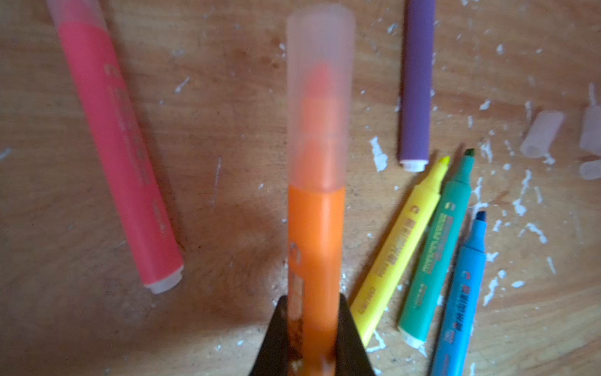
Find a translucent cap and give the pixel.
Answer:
[319,97]

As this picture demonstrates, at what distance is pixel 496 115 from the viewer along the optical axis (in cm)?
17.1

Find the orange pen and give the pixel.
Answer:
(316, 248)

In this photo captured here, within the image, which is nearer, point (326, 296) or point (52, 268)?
point (326, 296)

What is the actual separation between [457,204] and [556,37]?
0.186m

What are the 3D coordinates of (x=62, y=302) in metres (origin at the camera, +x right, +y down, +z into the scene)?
(-0.093, 0.041, 0.095)

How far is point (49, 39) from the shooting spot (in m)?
0.089

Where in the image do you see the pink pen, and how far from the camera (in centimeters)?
[116,144], 8.9 centimeters

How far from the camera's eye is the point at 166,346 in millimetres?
108

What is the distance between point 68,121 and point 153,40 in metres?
0.045

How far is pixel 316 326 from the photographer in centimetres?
6.6

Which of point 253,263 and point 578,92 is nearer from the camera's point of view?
point 253,263

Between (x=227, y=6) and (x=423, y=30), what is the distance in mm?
111

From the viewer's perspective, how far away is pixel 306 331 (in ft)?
0.219

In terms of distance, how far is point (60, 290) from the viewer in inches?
3.72

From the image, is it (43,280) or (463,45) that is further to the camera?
(463,45)

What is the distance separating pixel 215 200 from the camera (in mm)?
110

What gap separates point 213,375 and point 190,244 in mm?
60

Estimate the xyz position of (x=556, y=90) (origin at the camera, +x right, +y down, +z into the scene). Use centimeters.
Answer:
(22.4, -8.0, 19.5)

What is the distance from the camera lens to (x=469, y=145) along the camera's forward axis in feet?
0.536
